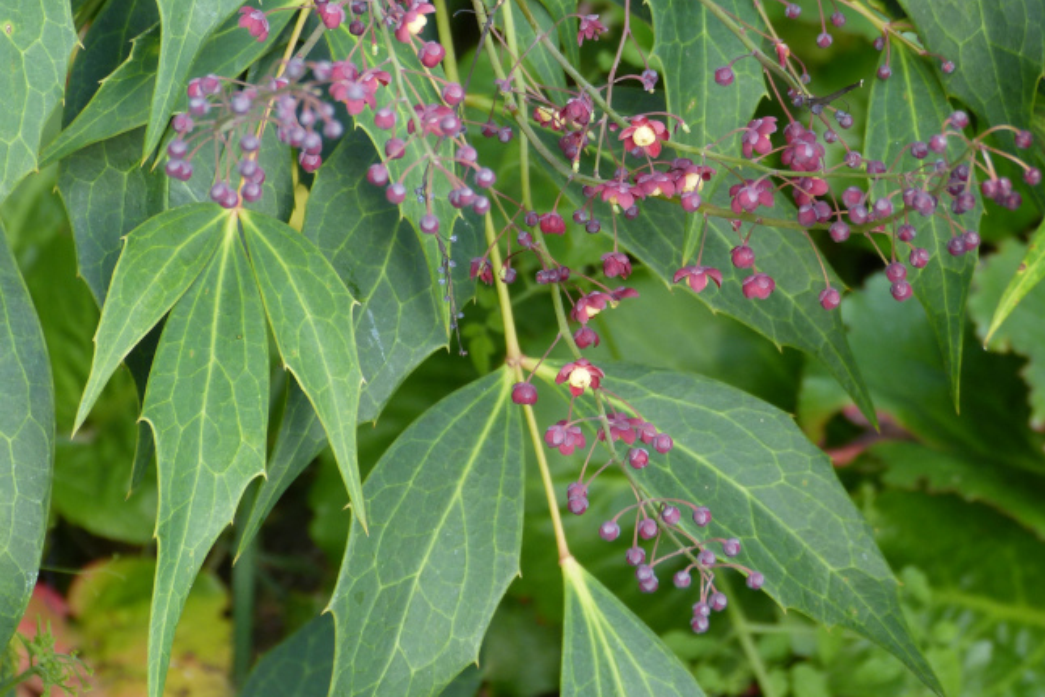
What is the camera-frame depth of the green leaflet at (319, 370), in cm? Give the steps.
Edges: (267, 215), (366, 528)
True span parallel to the image plane ≈ 7.4 cm
Apparent span = √((366 - 267)² + (528 - 215)²) = 328 px
Focal length ≈ 4330 px
Depth = focal length × true span / apparent span = 4330 × 7.4 / 328 = 97.7 cm
